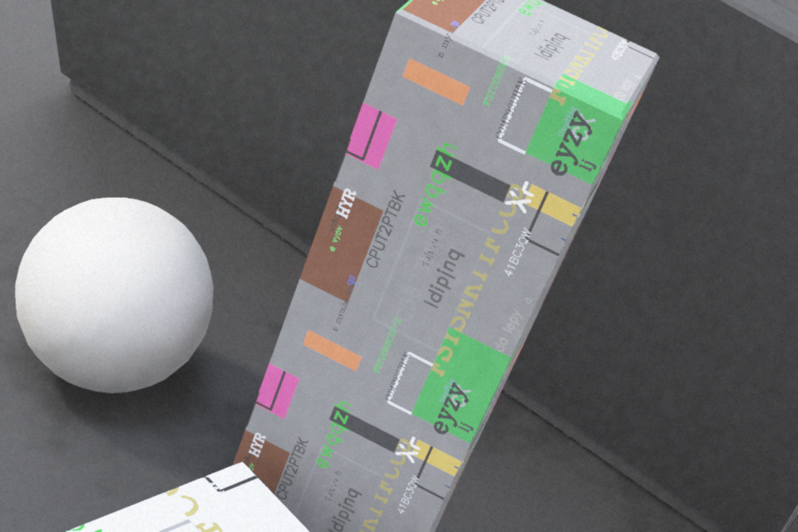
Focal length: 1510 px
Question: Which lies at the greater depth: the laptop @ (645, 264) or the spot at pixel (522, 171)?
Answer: the laptop @ (645, 264)

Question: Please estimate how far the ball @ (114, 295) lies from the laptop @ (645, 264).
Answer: about 14.7 cm

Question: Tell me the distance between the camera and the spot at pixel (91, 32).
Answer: about 54.2 cm

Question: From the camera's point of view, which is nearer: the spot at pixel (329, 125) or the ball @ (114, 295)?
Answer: the ball @ (114, 295)

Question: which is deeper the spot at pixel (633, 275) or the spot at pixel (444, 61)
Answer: the spot at pixel (633, 275)

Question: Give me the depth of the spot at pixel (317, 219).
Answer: about 52.3 cm

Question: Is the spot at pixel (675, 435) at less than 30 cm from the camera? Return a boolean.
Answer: false

